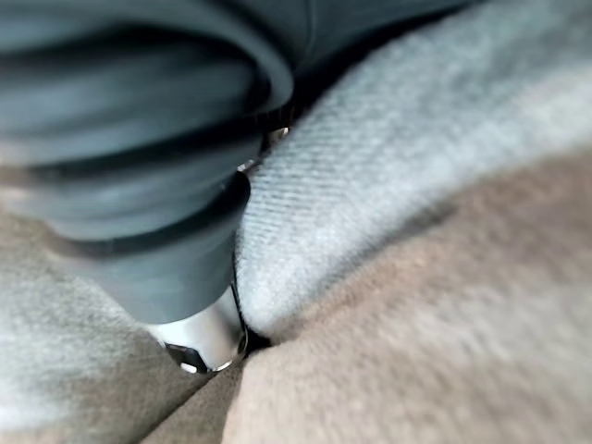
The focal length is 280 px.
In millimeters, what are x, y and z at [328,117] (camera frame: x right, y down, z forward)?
(10, -28, 67)

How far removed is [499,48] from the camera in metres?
0.049

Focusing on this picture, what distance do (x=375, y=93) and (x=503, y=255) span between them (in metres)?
0.040

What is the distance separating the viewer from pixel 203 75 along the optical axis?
0.045 m

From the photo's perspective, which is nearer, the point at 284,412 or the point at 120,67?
the point at 120,67

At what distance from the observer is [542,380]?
0.035 m

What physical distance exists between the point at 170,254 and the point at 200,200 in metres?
0.014

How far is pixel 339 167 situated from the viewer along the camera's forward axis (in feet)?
0.217

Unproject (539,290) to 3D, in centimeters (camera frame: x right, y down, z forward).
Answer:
(3.5, 0.8, 3.9)

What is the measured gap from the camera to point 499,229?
4.6 centimetres

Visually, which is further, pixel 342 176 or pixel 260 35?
pixel 342 176

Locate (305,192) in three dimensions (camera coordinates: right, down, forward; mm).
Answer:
(4, -10, 70)

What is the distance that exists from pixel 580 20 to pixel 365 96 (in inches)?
1.38

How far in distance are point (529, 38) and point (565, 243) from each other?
35 mm

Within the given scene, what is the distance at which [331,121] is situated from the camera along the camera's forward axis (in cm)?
6.6

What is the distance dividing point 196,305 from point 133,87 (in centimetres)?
4.9

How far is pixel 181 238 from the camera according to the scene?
5.9cm

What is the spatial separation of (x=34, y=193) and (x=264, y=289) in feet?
0.161

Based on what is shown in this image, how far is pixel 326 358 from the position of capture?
0.060m

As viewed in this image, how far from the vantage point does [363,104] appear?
2.44 inches
